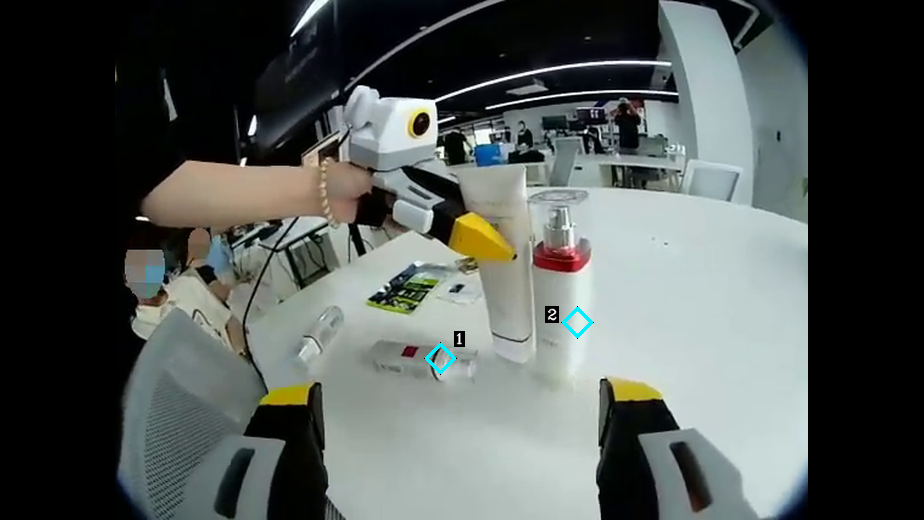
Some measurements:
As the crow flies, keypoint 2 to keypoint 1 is 133 millimetres.
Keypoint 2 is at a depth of 177 millimetres.
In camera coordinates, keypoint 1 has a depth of 237 millimetres.
